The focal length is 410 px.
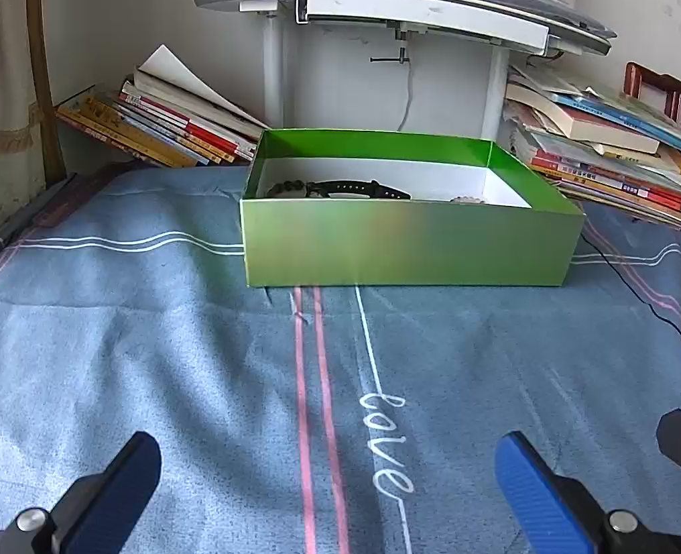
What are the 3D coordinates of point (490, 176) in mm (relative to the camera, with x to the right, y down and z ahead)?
(183, -125, 473)

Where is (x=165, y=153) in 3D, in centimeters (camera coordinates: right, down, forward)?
(-23.8, -17.5, 51.8)

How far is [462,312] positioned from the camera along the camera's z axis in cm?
29.9

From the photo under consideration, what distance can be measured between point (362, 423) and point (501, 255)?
0.595 ft

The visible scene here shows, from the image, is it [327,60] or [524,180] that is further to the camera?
[327,60]

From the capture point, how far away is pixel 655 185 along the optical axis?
1.556 ft

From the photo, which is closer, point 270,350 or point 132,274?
point 270,350

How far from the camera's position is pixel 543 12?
13.86 inches

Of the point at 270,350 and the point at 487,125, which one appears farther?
the point at 487,125

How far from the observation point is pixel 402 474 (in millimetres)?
187

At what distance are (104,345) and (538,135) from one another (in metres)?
0.547

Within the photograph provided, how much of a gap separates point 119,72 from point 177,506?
0.678 meters

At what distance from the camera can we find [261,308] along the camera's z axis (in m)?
0.291

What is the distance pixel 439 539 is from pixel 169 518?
0.415 feet

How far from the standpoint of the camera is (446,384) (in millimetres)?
239

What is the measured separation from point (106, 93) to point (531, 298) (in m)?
0.575

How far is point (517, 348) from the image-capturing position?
10.60 inches

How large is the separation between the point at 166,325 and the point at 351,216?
149mm

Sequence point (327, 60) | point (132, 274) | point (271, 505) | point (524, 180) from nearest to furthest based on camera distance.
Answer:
point (271, 505) → point (132, 274) → point (524, 180) → point (327, 60)

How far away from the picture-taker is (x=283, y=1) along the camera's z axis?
13.43 inches

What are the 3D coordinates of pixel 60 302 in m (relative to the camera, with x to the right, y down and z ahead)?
(-0.231, 0.016, 0.284)

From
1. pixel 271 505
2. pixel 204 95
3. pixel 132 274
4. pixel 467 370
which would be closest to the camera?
pixel 271 505

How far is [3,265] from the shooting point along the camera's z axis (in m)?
0.328
